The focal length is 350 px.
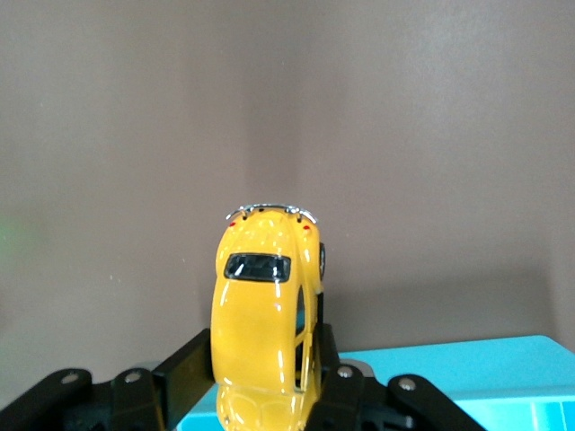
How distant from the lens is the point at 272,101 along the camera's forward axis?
13.11 inches

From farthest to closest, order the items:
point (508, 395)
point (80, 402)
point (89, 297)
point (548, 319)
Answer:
point (89, 297), point (548, 319), point (508, 395), point (80, 402)

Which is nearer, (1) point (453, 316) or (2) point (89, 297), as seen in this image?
(1) point (453, 316)

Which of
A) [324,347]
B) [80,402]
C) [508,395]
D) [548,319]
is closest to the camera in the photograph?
[80,402]

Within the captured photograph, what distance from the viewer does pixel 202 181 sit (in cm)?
35.9

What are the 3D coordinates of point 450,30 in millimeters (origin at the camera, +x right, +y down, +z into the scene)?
(136, -158, 292)

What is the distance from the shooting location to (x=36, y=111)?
0.40 meters

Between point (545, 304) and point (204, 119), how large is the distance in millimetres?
357

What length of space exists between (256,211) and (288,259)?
0.098 feet

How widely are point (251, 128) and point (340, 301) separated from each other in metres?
0.19

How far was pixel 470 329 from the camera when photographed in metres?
0.31

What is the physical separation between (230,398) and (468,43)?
0.32 meters

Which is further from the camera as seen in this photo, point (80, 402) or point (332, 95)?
point (332, 95)

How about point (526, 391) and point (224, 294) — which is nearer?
point (224, 294)

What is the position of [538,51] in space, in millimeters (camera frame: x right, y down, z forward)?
(201, -134, 279)

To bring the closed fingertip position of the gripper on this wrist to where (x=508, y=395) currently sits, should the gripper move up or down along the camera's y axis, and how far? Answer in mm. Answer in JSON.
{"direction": "down", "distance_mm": 58}

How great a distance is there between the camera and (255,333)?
0.13m

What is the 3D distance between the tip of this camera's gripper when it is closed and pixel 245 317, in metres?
0.04

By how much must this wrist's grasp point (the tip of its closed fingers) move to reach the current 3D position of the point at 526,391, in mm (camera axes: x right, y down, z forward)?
(168, 57, 65)

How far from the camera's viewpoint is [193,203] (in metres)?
0.36

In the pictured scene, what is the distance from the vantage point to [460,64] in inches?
11.52

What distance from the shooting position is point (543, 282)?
0.970 feet

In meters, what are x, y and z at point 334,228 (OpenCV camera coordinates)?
(0.043, 0.011, 0.332)

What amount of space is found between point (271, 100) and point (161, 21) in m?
0.14

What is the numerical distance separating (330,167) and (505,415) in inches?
10.85

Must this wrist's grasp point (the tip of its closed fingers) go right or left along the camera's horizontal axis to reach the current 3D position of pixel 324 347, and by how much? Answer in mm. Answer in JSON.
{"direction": "right", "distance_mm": 24}

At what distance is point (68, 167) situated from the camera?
39.6 cm
